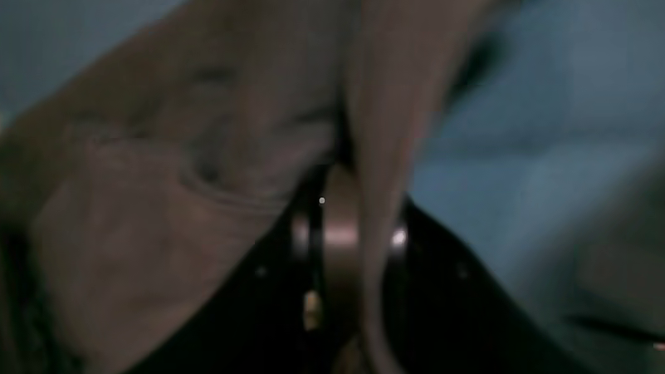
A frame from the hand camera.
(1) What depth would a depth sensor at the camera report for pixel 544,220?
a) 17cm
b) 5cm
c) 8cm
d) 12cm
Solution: d
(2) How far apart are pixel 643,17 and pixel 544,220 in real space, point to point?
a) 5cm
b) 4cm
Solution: a
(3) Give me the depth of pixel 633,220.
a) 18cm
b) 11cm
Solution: b
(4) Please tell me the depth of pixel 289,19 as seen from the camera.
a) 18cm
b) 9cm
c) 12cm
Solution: c
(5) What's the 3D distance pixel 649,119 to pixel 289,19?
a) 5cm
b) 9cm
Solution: b
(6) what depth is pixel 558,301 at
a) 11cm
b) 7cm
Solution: a
